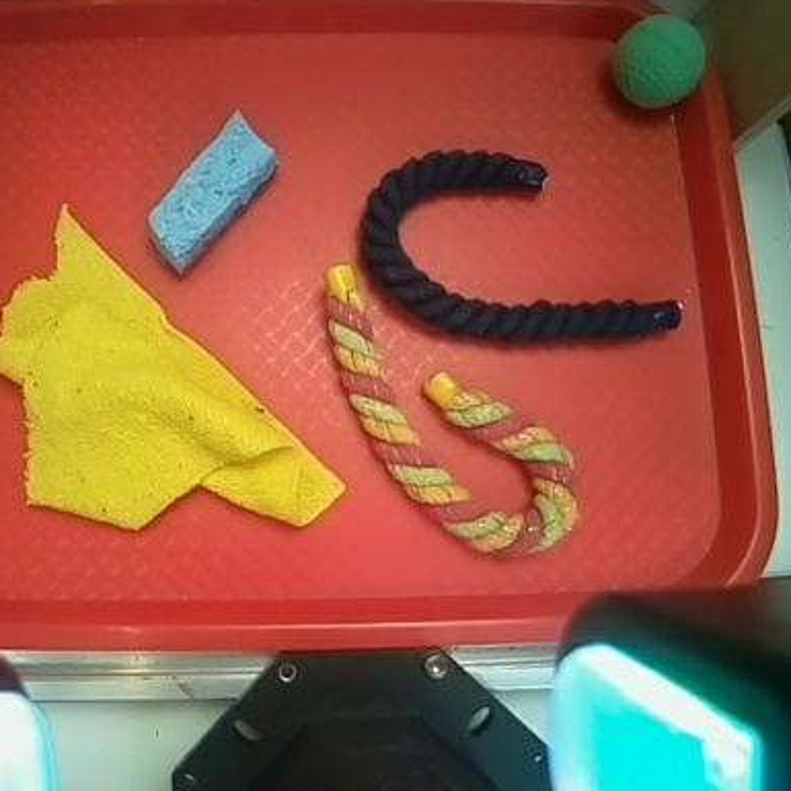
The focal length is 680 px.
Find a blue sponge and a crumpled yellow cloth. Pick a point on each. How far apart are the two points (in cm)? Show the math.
Blue sponge: pixel (212, 192), depth ~ 28.6 cm
Crumpled yellow cloth: pixel (138, 401), depth ~ 27.0 cm
Offset across the image ~ 9.3 cm
Depth offset = 28.6 - 27.0 = 1.6 cm
Total distance = sqrt(offset across the image**2 + depth offset**2) = sqrt(9.3**2 + 1.6**2) = 9.4 cm
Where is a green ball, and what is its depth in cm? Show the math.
Position in the image: (660, 58)
Edge pixels: (659, 15), (659, 109)
Size in the image = 109 - 15 = 94 px
Physical size ~ 4.0 cm
Depth = focal length * physical size / size in the image = 680 * 4.0 / 94 = 28.9 cm
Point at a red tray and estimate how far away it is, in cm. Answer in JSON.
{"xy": [298, 596], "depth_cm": 27.8}
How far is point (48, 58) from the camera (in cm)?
30.8
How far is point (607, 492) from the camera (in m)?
0.287
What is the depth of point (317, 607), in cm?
27.3
